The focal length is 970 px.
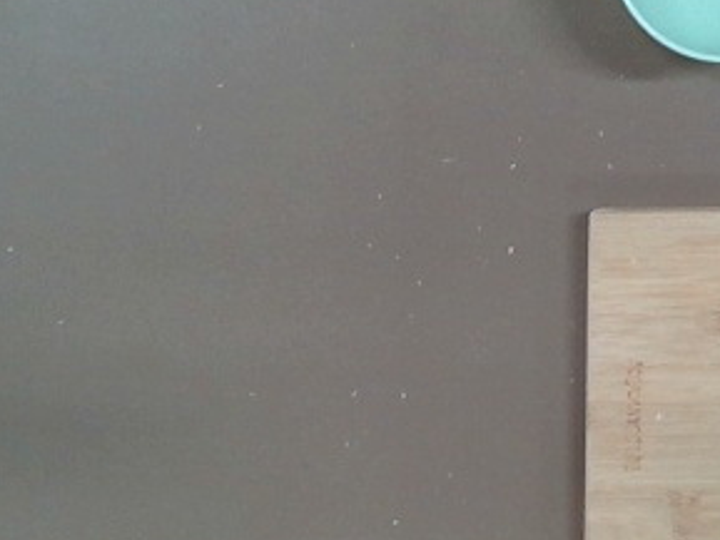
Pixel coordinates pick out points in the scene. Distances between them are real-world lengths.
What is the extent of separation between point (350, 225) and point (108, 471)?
0.712 ft

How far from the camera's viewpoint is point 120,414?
0.610m

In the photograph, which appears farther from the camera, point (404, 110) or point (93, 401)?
point (93, 401)

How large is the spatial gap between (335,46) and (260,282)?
0.468 ft

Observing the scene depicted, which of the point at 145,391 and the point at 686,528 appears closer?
the point at 686,528

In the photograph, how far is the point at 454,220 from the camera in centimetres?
55.4

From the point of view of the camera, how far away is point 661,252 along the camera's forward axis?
0.526 m

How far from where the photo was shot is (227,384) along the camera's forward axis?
595 millimetres

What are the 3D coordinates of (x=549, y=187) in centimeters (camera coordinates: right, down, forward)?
(10.8, -4.7, 54.2)

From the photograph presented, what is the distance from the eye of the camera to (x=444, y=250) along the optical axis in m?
0.558

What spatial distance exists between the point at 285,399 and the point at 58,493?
157 mm

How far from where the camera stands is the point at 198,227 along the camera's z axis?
1.897 ft

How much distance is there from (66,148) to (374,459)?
25.4 centimetres

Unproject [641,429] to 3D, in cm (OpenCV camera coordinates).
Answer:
(16.5, 9.4, 54.9)

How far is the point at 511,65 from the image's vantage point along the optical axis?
0.531m

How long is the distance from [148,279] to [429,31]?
218 millimetres

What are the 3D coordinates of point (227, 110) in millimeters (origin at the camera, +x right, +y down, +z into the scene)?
(-72, -89, 561)

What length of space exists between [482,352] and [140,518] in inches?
9.39

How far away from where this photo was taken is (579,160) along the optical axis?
53.6cm

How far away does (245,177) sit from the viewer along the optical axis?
56.8cm
